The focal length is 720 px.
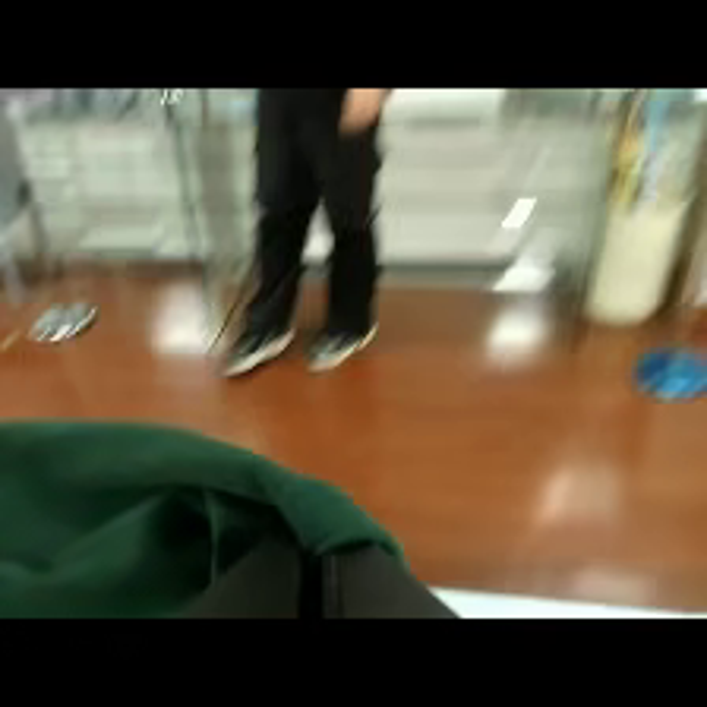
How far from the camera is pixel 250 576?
5.93 inches

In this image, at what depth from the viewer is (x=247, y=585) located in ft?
0.475

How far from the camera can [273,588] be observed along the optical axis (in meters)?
0.145
